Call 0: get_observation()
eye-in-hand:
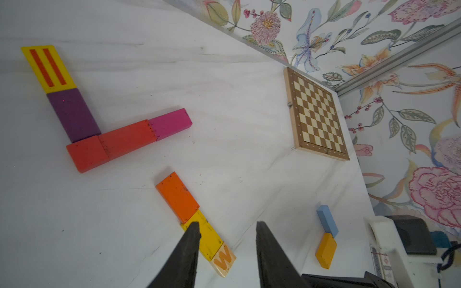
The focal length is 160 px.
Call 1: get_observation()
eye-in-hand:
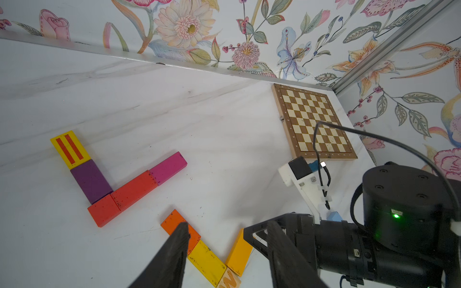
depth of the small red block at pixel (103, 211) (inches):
9
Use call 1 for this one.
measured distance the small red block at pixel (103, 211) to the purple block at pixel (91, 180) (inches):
2
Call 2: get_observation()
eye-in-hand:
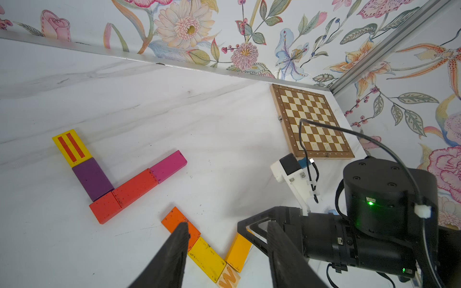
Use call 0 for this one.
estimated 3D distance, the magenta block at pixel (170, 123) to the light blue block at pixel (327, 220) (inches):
15
